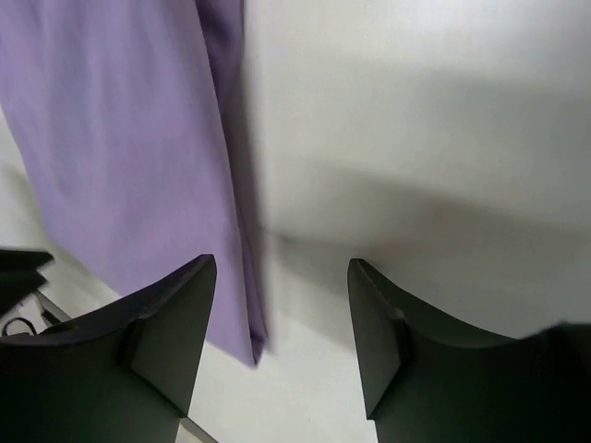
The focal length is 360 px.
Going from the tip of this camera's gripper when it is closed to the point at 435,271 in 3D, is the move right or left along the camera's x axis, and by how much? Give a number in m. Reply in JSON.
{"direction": "right", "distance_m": 0.058}

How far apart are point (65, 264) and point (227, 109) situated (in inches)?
14.55

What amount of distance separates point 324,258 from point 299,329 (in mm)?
56

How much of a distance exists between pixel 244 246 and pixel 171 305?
9.4 centimetres

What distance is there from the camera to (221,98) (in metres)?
0.15

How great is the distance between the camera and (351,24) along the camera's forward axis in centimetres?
11.0

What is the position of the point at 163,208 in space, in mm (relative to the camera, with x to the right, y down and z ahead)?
(-75, -11, 204)

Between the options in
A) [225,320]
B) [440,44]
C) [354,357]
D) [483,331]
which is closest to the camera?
[483,331]

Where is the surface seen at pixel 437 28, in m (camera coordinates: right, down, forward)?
(0.039, -0.054, 0.098)

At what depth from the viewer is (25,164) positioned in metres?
0.31

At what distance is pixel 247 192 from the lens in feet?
0.56

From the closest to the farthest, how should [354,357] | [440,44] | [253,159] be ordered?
1. [440,44]
2. [253,159]
3. [354,357]

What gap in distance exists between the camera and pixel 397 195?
5.02 inches

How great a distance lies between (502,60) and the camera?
0.304ft

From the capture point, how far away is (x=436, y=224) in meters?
0.12

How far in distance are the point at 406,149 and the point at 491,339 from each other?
0.224 feet

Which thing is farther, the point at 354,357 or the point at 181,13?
the point at 354,357

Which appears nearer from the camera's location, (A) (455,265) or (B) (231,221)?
(A) (455,265)

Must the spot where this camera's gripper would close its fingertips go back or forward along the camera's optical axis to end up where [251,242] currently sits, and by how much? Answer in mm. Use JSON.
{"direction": "forward", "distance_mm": 39}

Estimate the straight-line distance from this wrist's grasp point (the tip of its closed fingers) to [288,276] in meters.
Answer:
0.04

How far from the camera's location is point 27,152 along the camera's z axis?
11.69 inches

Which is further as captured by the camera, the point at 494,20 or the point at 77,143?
the point at 77,143

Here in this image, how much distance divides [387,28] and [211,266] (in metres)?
0.10

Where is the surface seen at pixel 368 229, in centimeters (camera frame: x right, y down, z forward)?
(2.9, 0.1, 14.2)

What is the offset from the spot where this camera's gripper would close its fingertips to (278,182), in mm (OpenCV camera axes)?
(-1, -36, 8)

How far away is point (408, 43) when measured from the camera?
0.10m

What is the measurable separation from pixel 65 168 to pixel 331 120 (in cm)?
23.4
